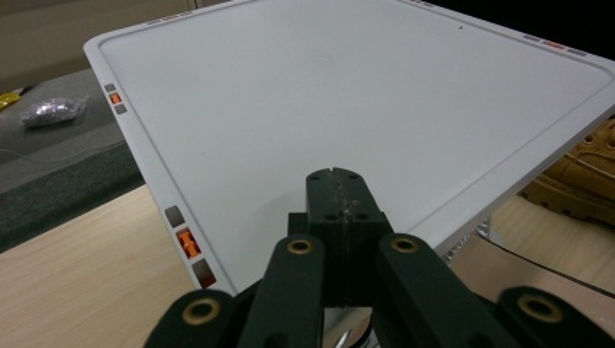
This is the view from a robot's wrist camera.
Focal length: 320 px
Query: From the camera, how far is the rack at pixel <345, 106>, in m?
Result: Depth: 0.162 m.
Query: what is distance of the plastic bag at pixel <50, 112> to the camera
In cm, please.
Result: Its depth is about 152.3 cm.
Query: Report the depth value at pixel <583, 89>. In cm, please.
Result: Pixel <583, 89> sits about 16.1 cm away.
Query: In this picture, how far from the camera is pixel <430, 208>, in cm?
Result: It's roughly 9.6 cm from the lens.
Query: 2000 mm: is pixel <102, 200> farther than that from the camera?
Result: no
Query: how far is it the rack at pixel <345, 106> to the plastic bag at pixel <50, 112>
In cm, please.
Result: ~188.4 cm
